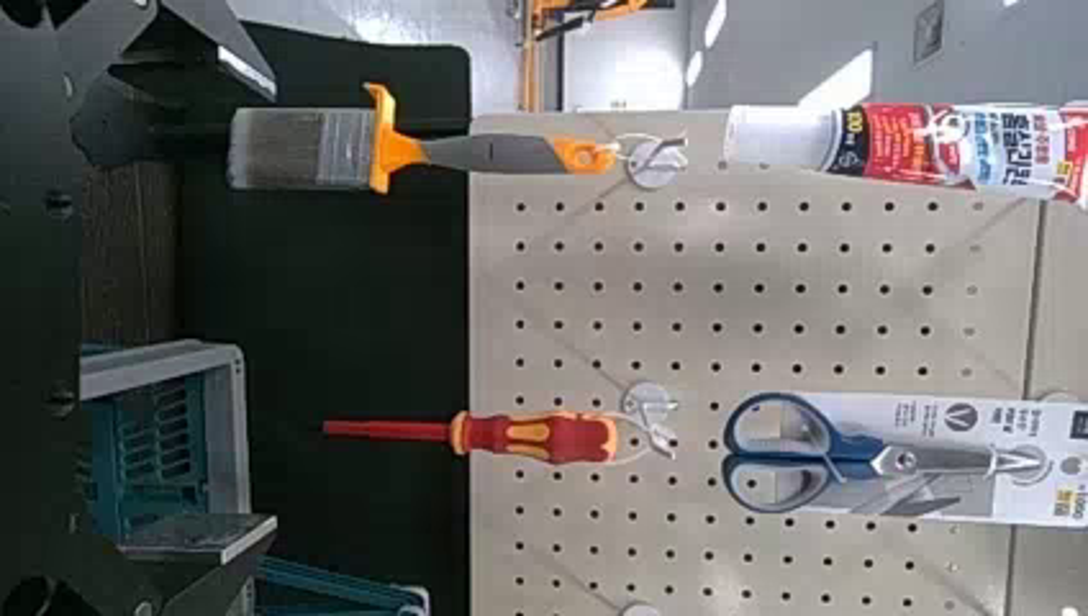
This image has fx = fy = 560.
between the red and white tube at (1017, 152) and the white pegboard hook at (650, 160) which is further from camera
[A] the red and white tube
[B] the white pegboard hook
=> [B] the white pegboard hook
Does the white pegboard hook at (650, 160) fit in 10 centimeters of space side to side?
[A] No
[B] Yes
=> [B] Yes
